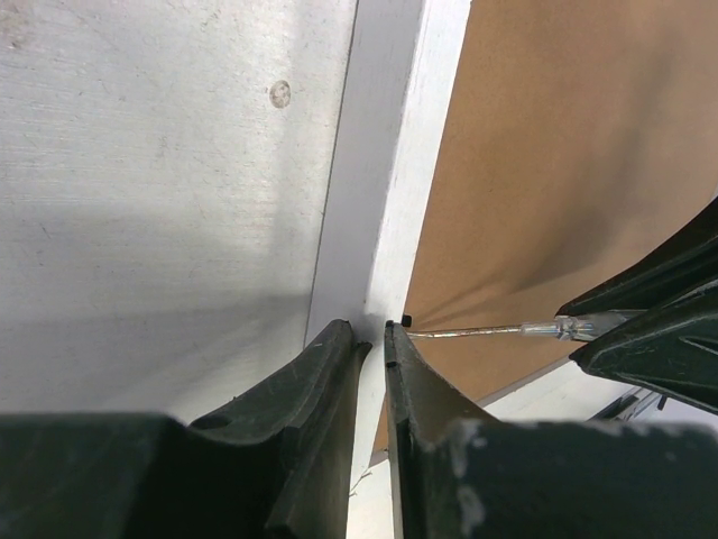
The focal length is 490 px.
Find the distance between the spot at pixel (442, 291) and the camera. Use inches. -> 7.7
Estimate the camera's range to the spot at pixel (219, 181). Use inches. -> 5.0
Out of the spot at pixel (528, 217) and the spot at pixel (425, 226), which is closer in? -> spot at pixel (425, 226)
